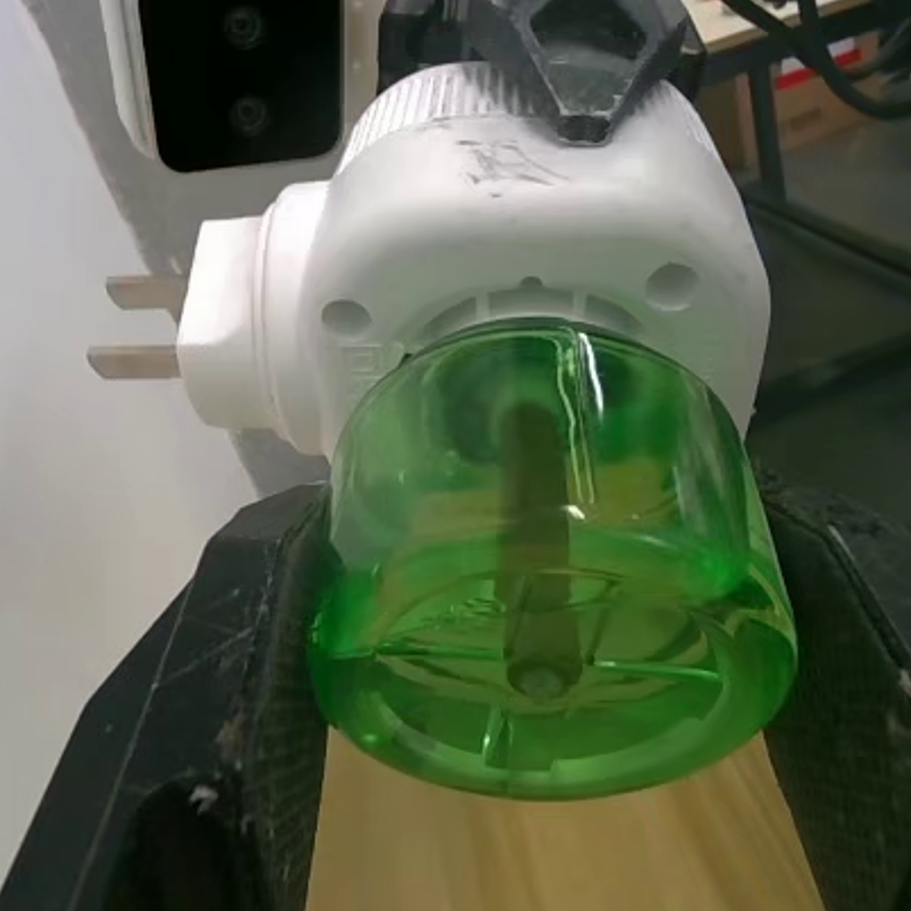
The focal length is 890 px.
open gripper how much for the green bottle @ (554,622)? 37 mm
